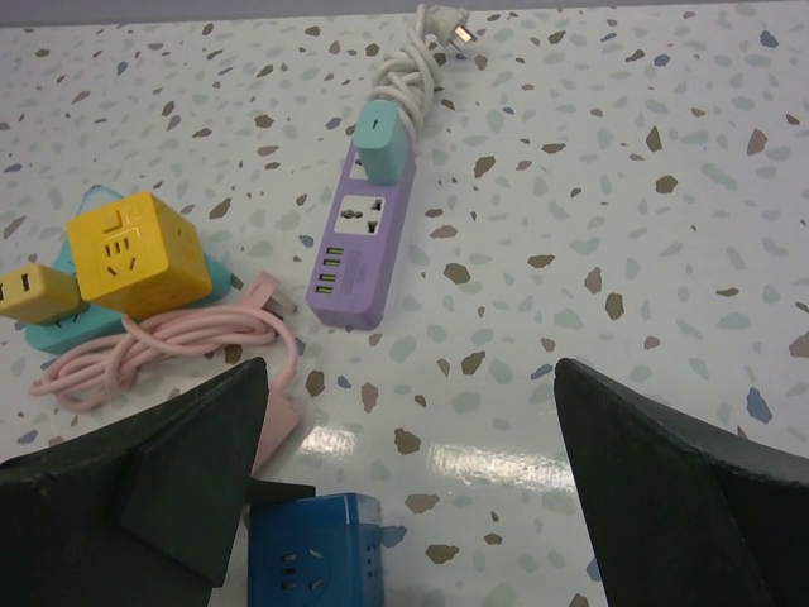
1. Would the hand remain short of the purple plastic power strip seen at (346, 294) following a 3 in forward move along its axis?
yep
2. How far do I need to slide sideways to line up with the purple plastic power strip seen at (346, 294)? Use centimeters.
left by 4.5 cm
